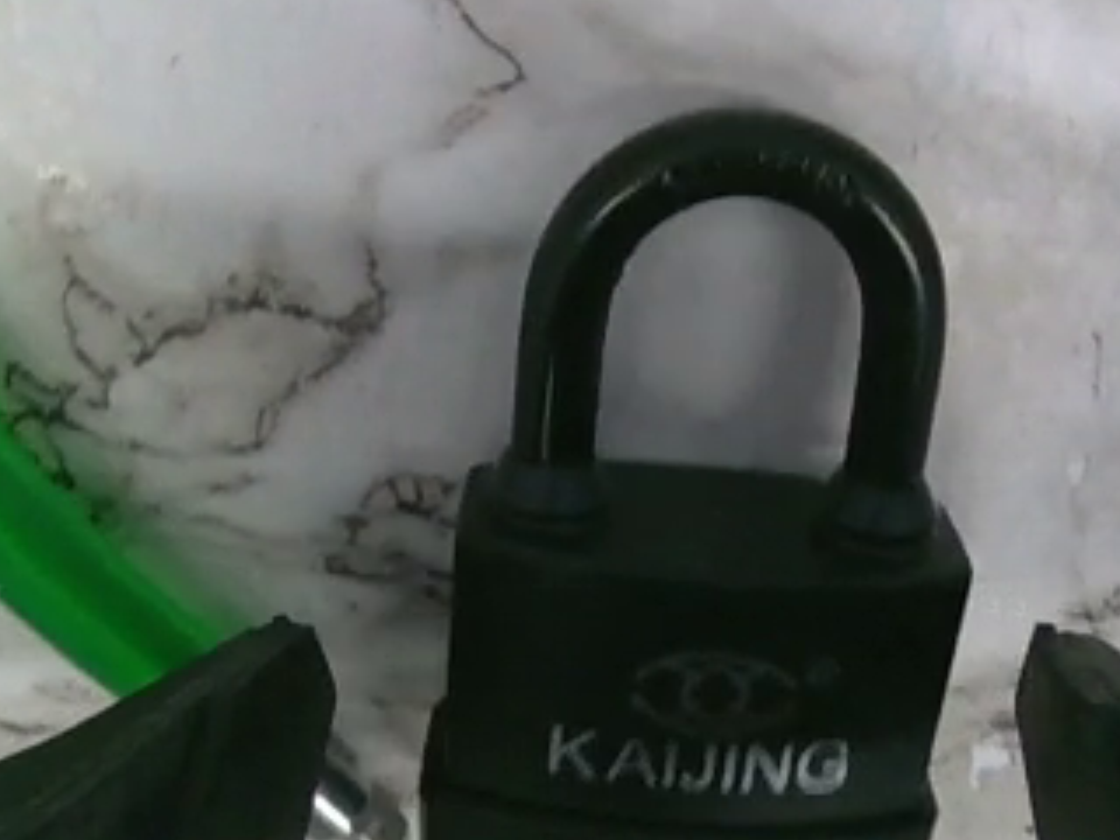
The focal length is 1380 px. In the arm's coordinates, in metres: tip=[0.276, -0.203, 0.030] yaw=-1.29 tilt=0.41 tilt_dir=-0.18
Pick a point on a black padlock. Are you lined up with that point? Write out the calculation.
Black padlock: pixel (701, 656)
Spot straight below the gripper: (670, 663)
Error right in the picture ≈ 0.002 m
Error up in the picture ≈ 0.009 m
Picture right, in the arm's axes = (cos(yaw), sin(yaw)) = (cos(-1.29), sin(-1.29)) = (0.277, -0.961)
Picture up, in the arm's axes = (-sin(yaw), cos(yaw)) = (0.961, 0.277)
Move = error right × picture right + error up × picture up = 0.002 × (0.277, -0.961) + 0.009 × (0.961, 0.277) = (0.009, 0.001) m
Target = tip + move = (0.276, -0.203) + (0.009, 0.001) = (0.285, -0.202) m
Distance to move = √(0.009² + 0.001²) = 0.009 m
Lined up (within 0.02 m)? 0.009 < 0.02, so yes
